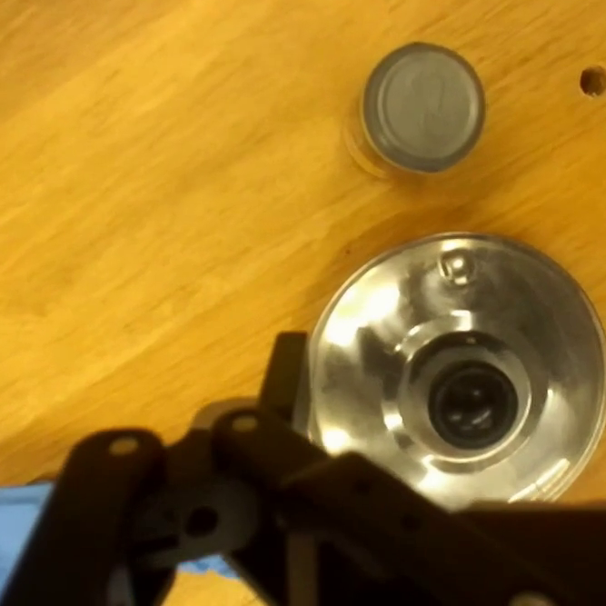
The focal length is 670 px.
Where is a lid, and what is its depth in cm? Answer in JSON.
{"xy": [463, 375], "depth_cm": 18.4}
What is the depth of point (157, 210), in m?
0.202
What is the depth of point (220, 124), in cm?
19.9
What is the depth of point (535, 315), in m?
0.199
